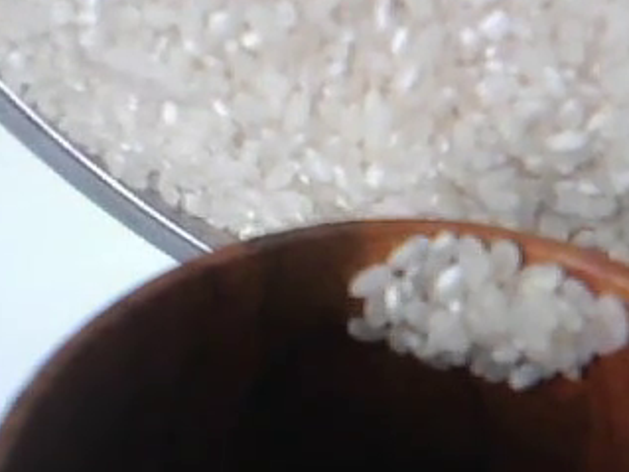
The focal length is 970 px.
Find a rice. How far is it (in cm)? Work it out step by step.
Pixel: (450, 299)
Endpoints: (361, 272), (623, 347)
Span in pixels = sqrt((623 - 361)^2 + (347 - 272)^2) = 273 px
Physical span: about 3.0 cm
Distance from the camera = focal length * physical span / span in pixels = 970 * 3.0 / 273 = 10.7 cm
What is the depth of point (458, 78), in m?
0.127
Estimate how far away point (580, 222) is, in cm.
13.5
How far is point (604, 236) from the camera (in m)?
0.135
